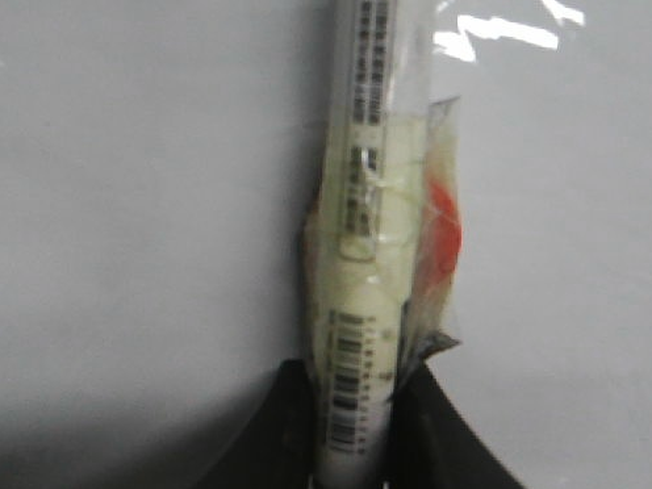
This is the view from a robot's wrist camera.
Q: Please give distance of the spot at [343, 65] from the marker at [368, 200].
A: 20 mm
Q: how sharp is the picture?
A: pretty blurry and grainy
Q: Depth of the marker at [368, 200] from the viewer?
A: 94 mm
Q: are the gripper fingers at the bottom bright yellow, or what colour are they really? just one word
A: black
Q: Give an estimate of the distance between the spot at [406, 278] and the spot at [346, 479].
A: 33 mm
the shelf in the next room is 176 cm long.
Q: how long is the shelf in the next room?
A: the shelf in the next room is 176 cm long.
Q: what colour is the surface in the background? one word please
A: grey
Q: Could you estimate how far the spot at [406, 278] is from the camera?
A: 100 mm
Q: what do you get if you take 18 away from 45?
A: it's 27
